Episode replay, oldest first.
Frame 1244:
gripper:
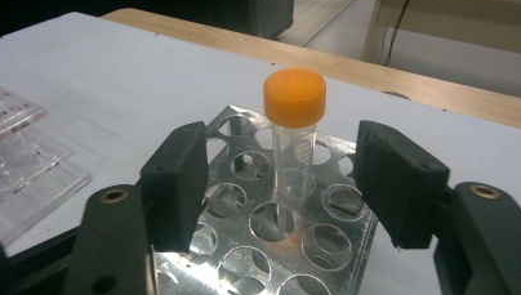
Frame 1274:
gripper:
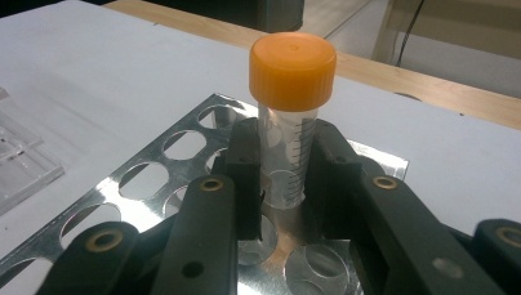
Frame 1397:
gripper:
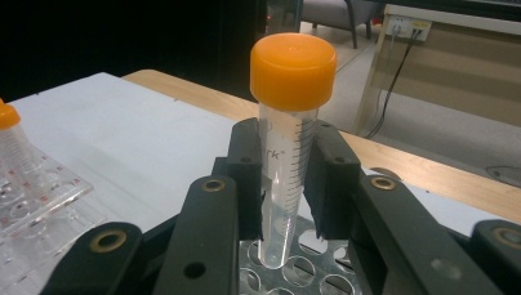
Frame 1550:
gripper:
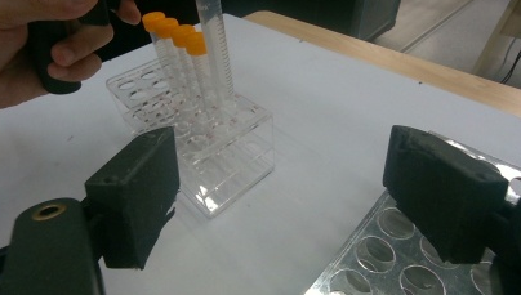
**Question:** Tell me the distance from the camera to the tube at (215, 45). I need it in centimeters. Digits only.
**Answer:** 20

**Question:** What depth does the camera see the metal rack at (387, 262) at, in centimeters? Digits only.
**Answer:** 14

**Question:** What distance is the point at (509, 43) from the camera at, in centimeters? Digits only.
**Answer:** 118

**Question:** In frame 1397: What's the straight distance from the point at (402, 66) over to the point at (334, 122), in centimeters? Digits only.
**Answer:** 61

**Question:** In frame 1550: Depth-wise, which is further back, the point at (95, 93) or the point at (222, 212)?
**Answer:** point at (95, 93)

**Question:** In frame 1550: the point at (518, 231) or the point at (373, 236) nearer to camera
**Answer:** point at (518, 231)

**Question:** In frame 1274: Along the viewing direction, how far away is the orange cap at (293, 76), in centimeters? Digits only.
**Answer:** 6

